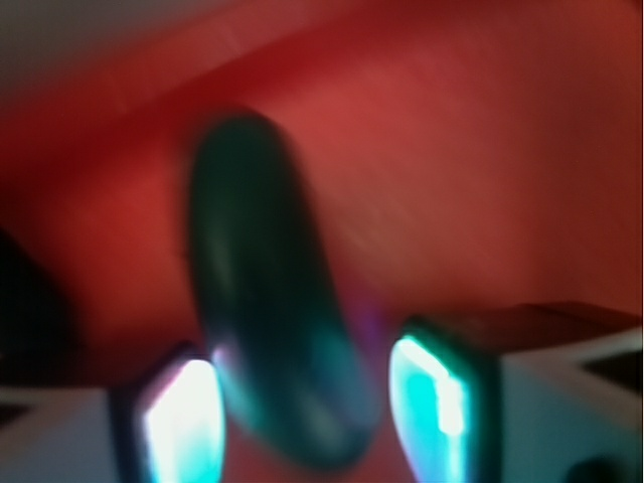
Question: Guess how far the point at column 101, row 261 is from the lens. In cm, please.
Answer: 7.9

Question: Camera-to-point at column 103, row 253 range? In cm, please.
Answer: 7.9

Question: From this vantage point, how far off is the point at column 85, row 236? In cm, please.
Answer: 7.9

